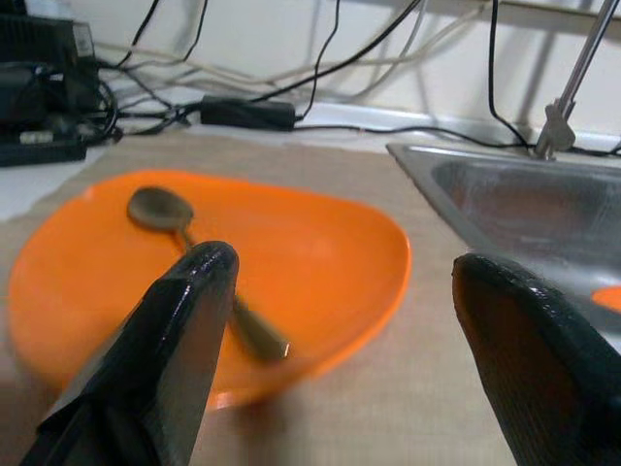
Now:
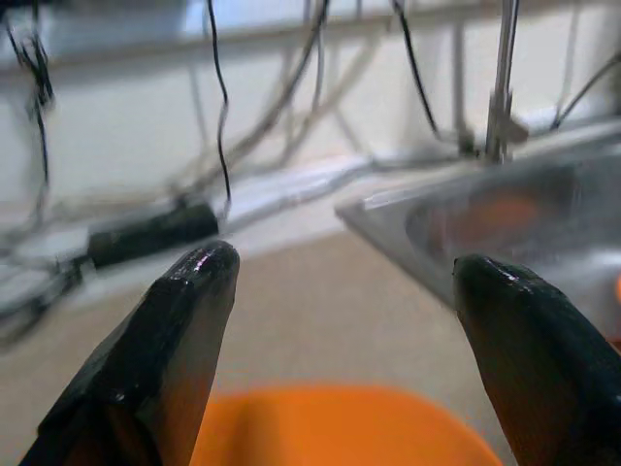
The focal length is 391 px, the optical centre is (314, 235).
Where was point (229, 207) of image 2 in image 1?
[307, 114]
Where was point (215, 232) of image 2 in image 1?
[291, 127]
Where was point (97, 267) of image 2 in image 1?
[202, 121]
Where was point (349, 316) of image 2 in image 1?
[364, 189]
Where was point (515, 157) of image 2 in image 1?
[559, 162]
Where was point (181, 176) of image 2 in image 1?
[282, 78]
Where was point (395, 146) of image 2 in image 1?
[457, 119]
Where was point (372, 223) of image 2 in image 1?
[410, 159]
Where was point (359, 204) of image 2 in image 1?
[407, 145]
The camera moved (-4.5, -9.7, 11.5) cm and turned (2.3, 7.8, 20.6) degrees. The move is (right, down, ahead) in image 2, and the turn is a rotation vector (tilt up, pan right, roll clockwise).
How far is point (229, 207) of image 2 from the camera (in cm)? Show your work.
Same point in image 1: (307, 114)
Lens distortion: small
With the camera's turn undone = (307, 114) rotated by (-2.3, -7.8, -20.6) degrees = (215, 148)
Disparity in y = 148 - 207 = -59 px
Pixels from centre = 148 - 235 = -87 px
Depth = (focal length * move down - pixels from centre * move ahead) / disparity = (391 * (-9.7) - (-87) * 11.5) / (-59) = (-3792.7 - (-1000.5)) / (-59) = -2792.2 / (-59) = 47.3 cm
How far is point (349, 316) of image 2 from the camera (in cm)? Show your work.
Same point in image 1: (364, 189)
Lens distortion: small
With the camera's turn undone = (364, 189) rotated by (-2.3, -7.8, -20.6) degrees = (295, 200)
Disparity in y = 200 - 316 = -116 px
Pixels from centre = 200 - 235 = -35 px
Depth = (focal length * move down - pixels from centre * move ahead) / disparity = (391 * (-9.7) - (-35) * 11.5) / (-116) = (-3792.7 - (-402.5)) / (-116) = -3390.2 / (-116) = 29.2 cm
